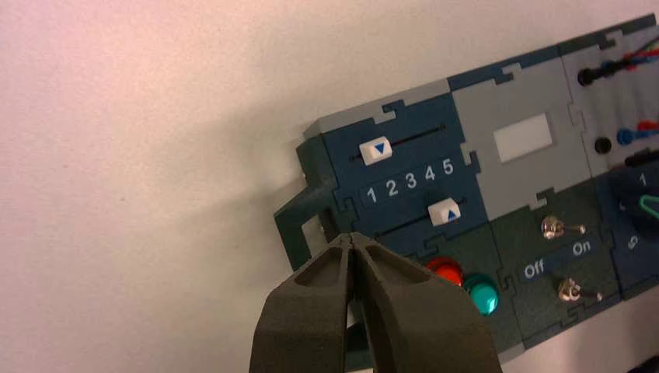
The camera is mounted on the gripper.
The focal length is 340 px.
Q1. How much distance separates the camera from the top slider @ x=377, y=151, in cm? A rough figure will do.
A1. About 22 centimeters.

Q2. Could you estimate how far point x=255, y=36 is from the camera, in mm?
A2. About 294 millimeters.

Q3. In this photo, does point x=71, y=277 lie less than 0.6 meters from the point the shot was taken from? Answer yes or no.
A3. Yes.

